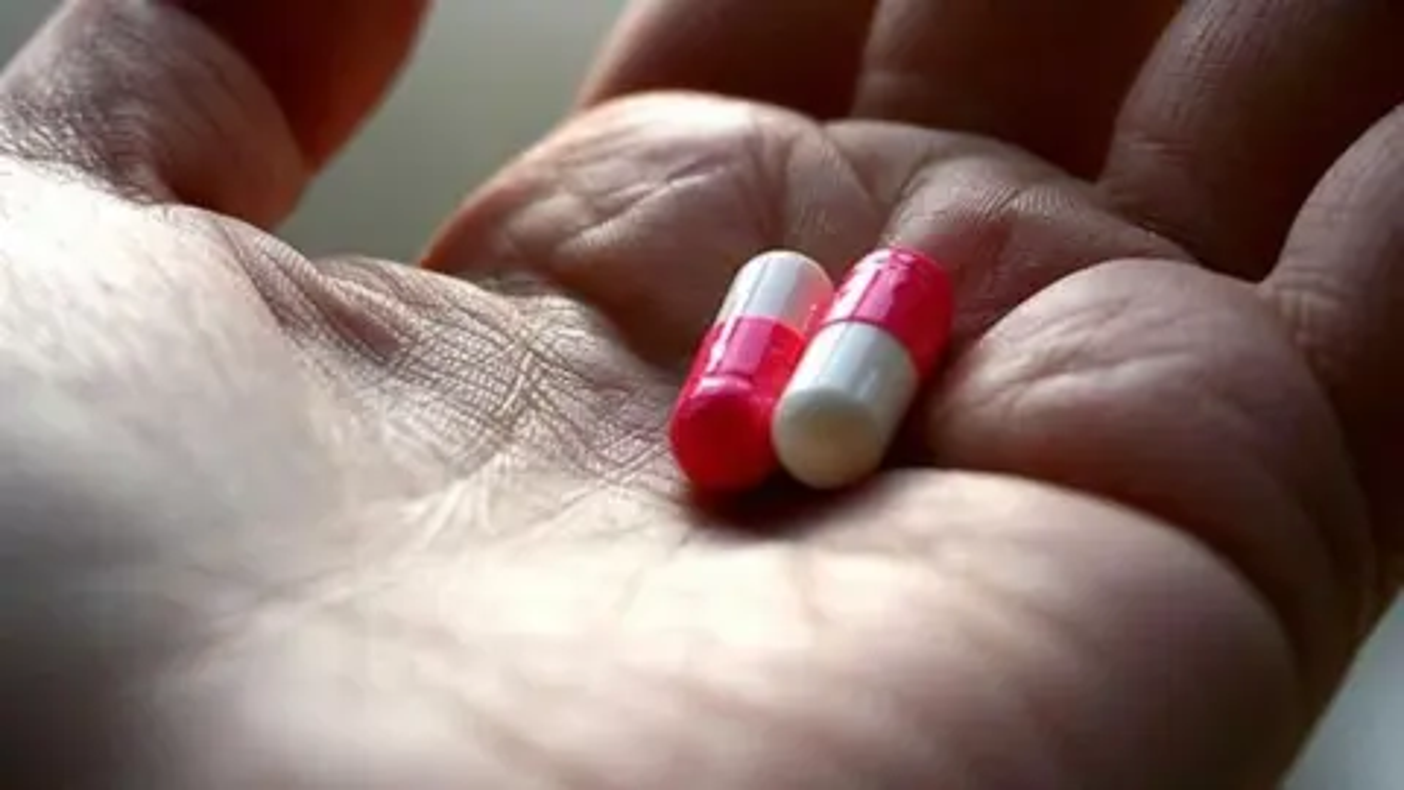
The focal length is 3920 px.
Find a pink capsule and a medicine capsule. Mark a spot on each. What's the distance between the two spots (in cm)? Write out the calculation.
Pink capsule: pixel (747, 373), depth: about 26.7 cm
Medicine capsule: pixel (864, 370), depth: about 26.4 cm
Gap in the image plane: about 0.8 cm
Depth gap = 26.7 - 26.4 = 0.3 cm
Total distance = sqrt(gap in the image plane^2 + depth gap^2) = sqrt(0.8^2 + 0.3^2) = 0.9 cm
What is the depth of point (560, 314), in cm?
29.0
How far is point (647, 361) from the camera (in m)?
0.287
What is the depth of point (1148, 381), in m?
0.258
